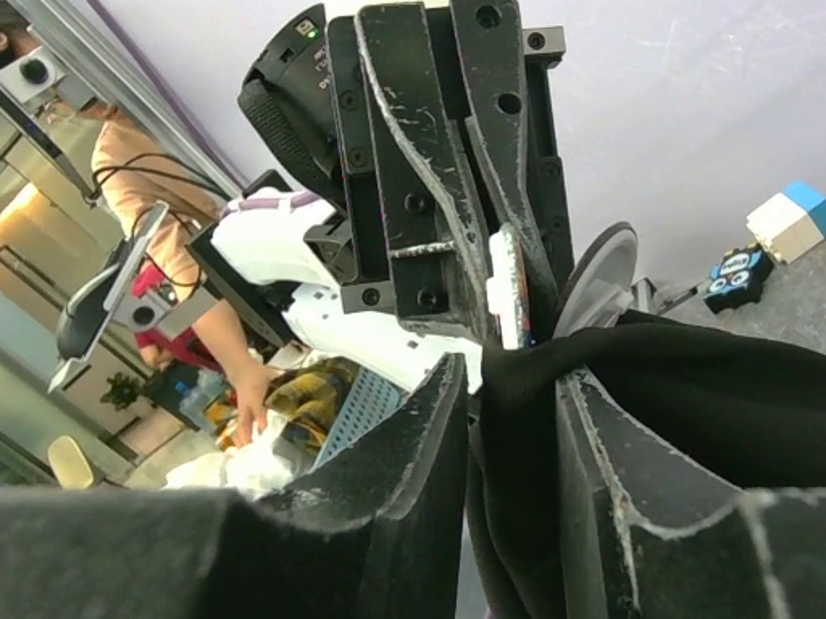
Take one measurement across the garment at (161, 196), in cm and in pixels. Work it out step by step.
Actual size ≈ 8.6 cm
Edge pixels: (124, 228), (189, 174)
Apparent size = √((189 − 124)² + (228 − 174)²) = 85 px
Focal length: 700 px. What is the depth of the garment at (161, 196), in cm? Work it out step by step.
Depth = focal length × actual size ÷ apparent size = 700 × 8.6 ÷ 85 = 70.8 cm
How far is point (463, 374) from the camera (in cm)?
12.8
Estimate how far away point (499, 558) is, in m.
0.134
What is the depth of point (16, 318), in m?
4.688
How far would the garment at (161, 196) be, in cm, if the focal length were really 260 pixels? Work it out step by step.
Depth = focal length × actual size ÷ apparent size = 260 × 8.6 ÷ 85 = 26.3 cm
